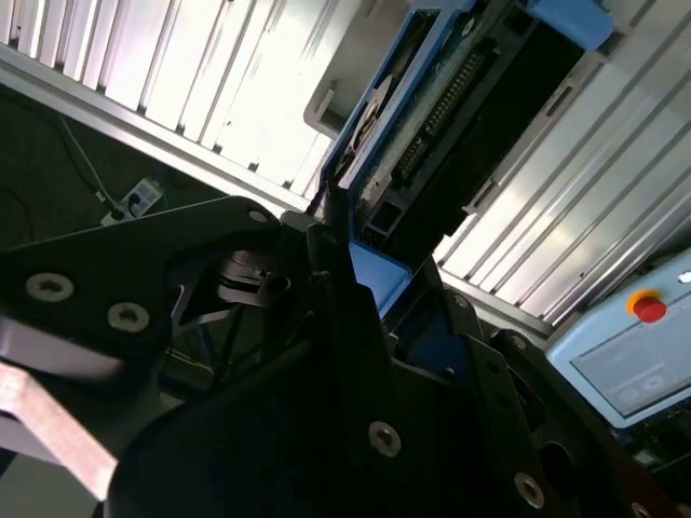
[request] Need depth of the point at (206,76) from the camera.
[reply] 40.0 centimeters
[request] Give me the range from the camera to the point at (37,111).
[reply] 121.5 centimeters
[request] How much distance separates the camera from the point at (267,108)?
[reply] 41.5 centimeters
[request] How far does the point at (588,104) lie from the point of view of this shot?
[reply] 40.9 centimeters
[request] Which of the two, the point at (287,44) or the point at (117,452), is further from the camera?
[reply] the point at (287,44)
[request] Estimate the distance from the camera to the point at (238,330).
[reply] 142.4 centimeters
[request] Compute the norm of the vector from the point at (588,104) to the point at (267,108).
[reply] 31.2 centimeters
